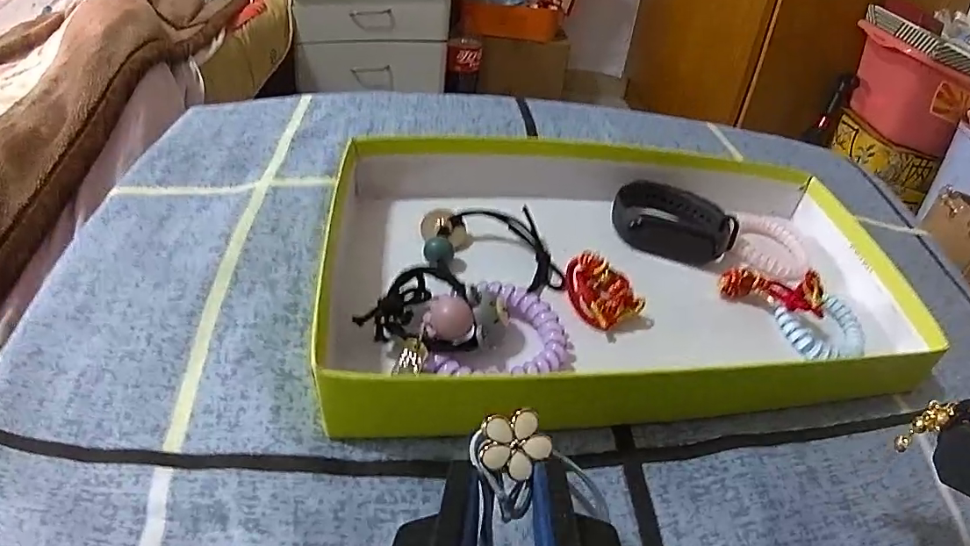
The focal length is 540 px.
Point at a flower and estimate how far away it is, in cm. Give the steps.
Location: (513, 443)
Opposite edges: (477, 454), (549, 440)
Apparent span = √((549 − 477)² + (454 − 440)²) = 73 px
Physical span ≈ 1.7 cm
Depth = focal length × physical span / apparent span = 540 × 1.7 / 73 = 12.6 cm
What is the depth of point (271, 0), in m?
0.998
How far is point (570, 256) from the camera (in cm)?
24.7
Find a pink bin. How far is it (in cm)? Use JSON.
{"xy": [913, 98], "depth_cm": 73.9}
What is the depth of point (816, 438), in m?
0.191
